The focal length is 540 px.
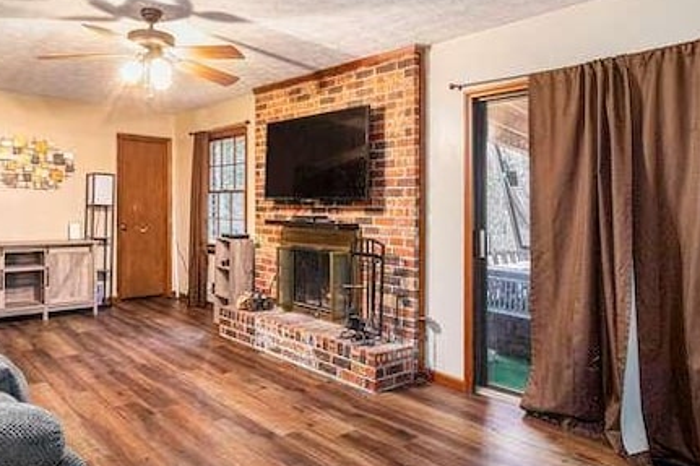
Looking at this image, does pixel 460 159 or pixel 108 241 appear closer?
pixel 460 159

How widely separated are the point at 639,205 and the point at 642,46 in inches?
33.4

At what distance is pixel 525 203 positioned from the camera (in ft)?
12.2

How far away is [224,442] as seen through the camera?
9.11 ft

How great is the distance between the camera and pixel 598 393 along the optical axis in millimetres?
3148

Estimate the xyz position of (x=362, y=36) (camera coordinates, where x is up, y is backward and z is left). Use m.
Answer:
(1.36, -3.77, -0.08)

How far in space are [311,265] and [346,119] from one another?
130 centimetres

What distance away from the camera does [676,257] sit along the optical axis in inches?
114

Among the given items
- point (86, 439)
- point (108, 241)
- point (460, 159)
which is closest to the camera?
point (86, 439)

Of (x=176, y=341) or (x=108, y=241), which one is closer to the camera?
(x=176, y=341)

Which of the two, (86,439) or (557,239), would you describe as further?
(557,239)

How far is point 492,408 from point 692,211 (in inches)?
61.8

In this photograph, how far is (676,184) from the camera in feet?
9.49

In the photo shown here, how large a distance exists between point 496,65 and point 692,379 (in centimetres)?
210

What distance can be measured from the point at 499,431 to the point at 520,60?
7.34ft

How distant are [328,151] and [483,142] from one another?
4.14ft

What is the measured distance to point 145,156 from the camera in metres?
6.66

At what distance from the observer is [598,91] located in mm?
3071

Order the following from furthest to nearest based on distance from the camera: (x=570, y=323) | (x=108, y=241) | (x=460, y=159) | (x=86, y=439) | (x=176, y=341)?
(x=108, y=241), (x=176, y=341), (x=460, y=159), (x=570, y=323), (x=86, y=439)

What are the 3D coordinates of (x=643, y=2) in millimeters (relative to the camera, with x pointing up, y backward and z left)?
(1221, -3055, -1537)

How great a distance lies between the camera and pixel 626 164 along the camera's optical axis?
2989mm

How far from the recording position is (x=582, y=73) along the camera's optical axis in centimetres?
316

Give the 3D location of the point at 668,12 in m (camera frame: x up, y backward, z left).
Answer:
(1.13, -2.98, -1.61)
